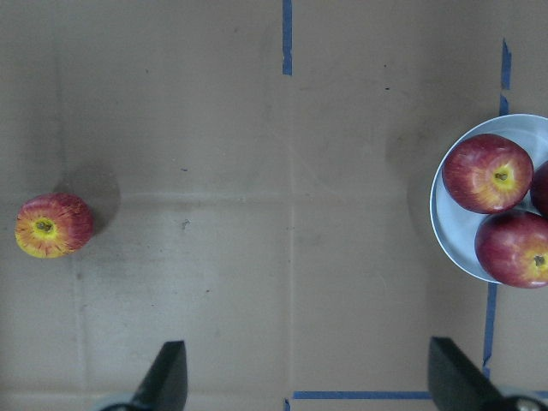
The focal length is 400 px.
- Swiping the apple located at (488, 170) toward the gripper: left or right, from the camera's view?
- Left
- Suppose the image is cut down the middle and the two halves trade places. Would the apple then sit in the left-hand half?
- Yes
